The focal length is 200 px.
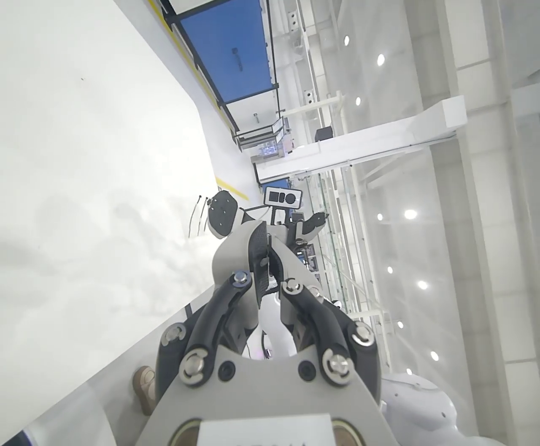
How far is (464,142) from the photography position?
9.012ft

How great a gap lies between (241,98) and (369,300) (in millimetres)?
5601

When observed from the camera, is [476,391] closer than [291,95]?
Yes

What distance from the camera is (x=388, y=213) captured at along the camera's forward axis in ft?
14.269

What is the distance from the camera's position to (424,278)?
375.6cm

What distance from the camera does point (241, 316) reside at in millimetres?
93

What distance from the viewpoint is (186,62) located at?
1.863 metres

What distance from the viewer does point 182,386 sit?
59mm

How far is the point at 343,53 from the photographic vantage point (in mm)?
4613

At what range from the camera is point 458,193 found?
9.722 feet

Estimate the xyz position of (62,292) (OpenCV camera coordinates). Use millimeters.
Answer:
(-200, 55, 181)

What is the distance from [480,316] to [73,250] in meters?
4.581

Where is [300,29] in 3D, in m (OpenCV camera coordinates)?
(0.834, -5.175, 4.689)

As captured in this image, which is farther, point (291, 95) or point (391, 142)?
point (291, 95)

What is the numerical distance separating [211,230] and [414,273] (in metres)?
4.974

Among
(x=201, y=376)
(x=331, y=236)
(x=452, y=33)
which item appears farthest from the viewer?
(x=331, y=236)

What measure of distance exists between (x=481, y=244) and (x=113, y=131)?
152.00 inches

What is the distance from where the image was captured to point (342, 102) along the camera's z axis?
15.858 feet

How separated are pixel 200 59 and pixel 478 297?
5.003 m

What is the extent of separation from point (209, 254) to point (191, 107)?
457 millimetres

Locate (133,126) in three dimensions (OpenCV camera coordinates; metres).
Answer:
(-0.233, -0.189, 0.326)

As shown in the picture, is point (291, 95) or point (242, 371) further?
point (291, 95)

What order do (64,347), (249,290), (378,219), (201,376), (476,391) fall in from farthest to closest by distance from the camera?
(378,219), (476,391), (64,347), (249,290), (201,376)
